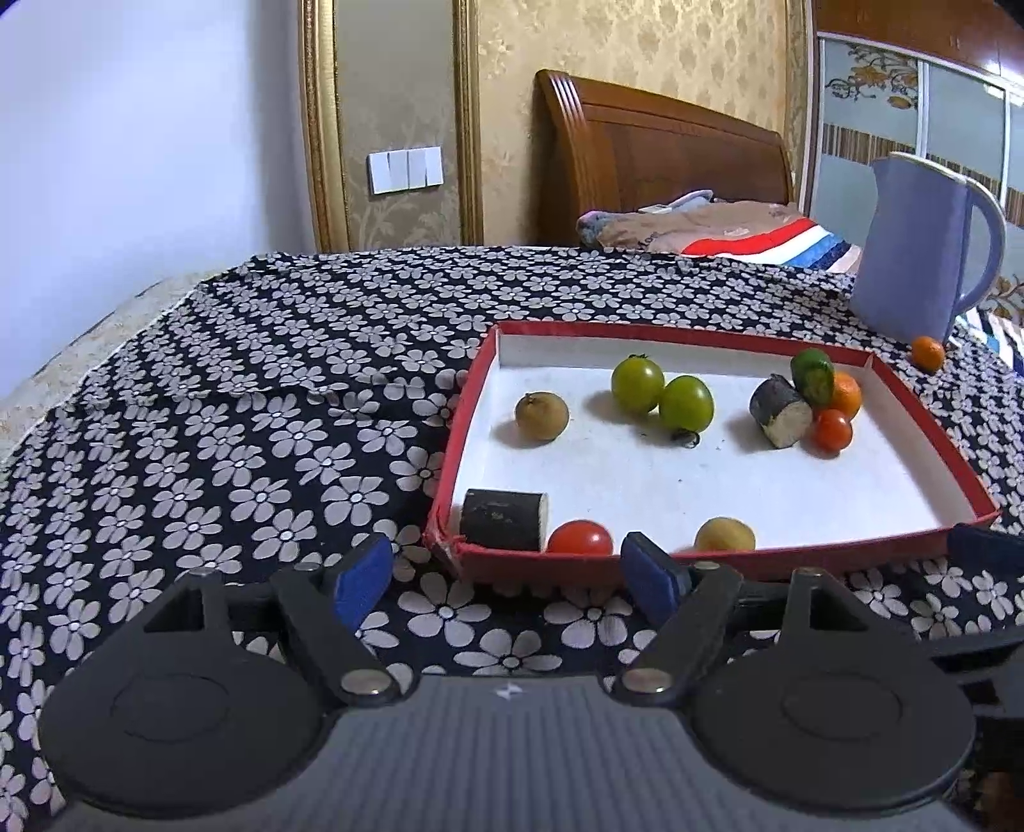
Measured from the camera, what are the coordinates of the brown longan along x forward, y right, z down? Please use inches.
(10.5, 0.8, -0.2)
